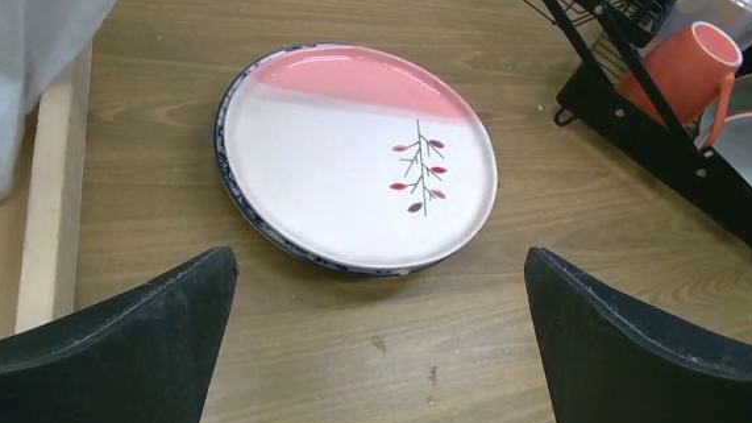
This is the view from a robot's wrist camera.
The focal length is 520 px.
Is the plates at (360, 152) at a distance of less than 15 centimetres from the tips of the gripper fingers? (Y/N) N
